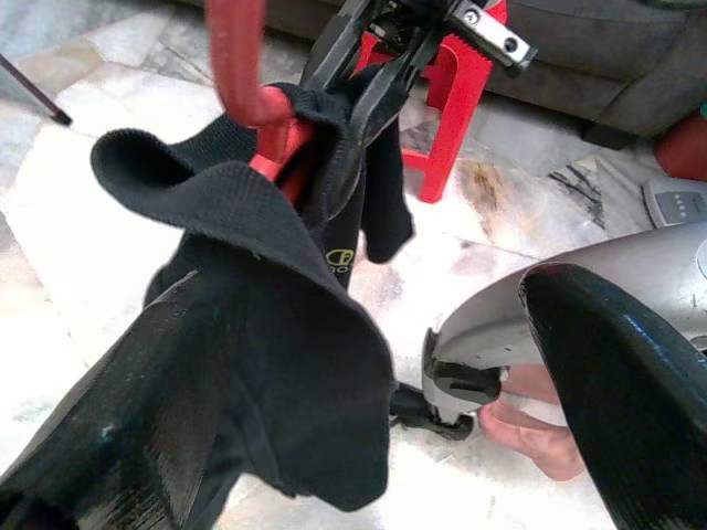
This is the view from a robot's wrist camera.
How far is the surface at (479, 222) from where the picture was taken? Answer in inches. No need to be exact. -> 43 in
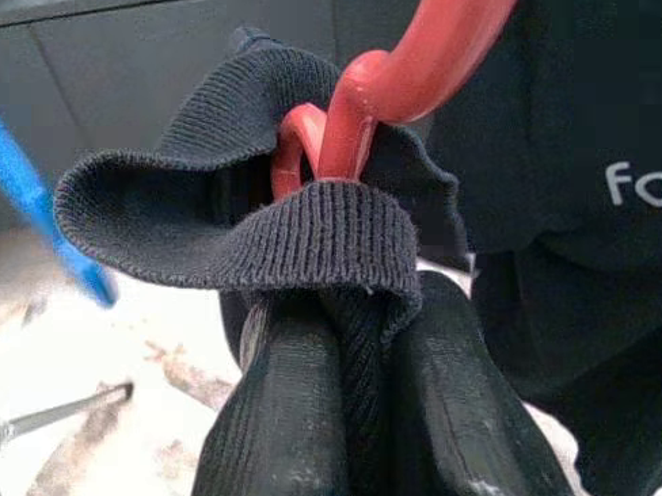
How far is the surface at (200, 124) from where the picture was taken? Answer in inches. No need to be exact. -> 4 in
